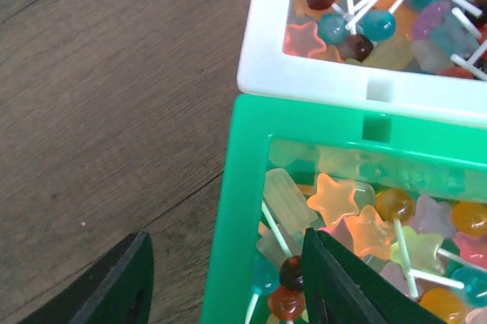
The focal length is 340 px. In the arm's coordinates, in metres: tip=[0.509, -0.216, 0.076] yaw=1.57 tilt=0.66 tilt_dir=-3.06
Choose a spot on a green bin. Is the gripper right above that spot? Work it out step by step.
Green bin: at (245, 177)
Where the gripper would land: (228, 251)
Error right in the image ~ 0.005 m
Error up in the image ~ 0.020 m
Image right, in the arm's axes = (cos(yaw), sin(yaw)) = (cos(1.57), sin(1.57)) = (0.001, 1.000)
Image up, in the arm's axes = (-sin(yaw), cos(yaw)) = (-1.000, 0.001)
Move = error right * image right + error up * image up = 0.005 * (0.001, 1.000) + 0.020 * (-1.000, 0.001) = (-0.020, 0.005) m
Target = tip + move = (0.509, -0.216) + (-0.020, 0.005) = (0.489, -0.211) m
Distance to move = sqrt((-0.020)**2 + 0.005**2) = 0.021 m
Lined up (within 0.02 m)? 0.021 >= 0.02, so no
